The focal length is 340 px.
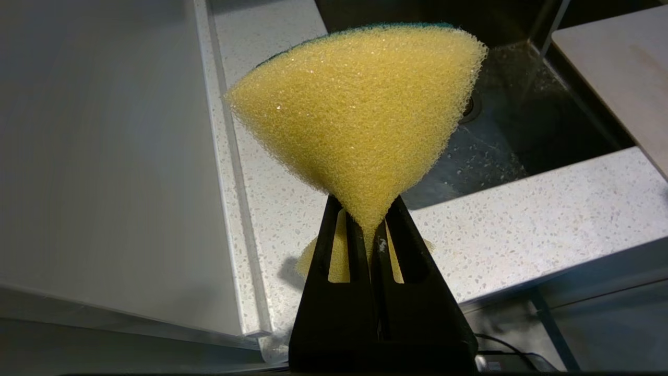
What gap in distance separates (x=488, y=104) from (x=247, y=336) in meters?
0.65

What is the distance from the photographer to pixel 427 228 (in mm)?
358

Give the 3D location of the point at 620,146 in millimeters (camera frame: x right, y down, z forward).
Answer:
(343, -56, 407)

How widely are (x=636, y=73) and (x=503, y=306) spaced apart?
2.895ft

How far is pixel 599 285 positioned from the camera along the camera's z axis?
0.79 m

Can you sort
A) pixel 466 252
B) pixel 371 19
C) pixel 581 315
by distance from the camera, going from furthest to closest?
pixel 581 315 → pixel 371 19 → pixel 466 252

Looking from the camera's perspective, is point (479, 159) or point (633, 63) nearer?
point (633, 63)

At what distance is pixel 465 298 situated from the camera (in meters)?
0.32

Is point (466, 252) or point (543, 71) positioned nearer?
point (466, 252)

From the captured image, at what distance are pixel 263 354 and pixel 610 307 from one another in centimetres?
84.6

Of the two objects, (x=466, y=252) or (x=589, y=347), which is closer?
(x=466, y=252)

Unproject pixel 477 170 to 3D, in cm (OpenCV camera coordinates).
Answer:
(26.7, -4.3, 64.2)

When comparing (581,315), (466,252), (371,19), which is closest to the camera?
(466,252)

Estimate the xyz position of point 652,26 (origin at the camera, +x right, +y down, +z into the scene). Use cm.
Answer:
(44.1, -23.2, 47.4)

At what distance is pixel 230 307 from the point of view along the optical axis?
0.27 meters

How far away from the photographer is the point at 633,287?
70.0 centimetres

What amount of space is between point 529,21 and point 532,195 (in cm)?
53.8

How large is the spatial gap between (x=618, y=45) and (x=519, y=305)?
35.52 inches

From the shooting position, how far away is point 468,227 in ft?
1.16

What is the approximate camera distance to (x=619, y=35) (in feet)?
1.52

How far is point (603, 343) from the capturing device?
834mm

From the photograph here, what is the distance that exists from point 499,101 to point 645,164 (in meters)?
0.35

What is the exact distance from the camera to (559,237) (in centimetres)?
34.3
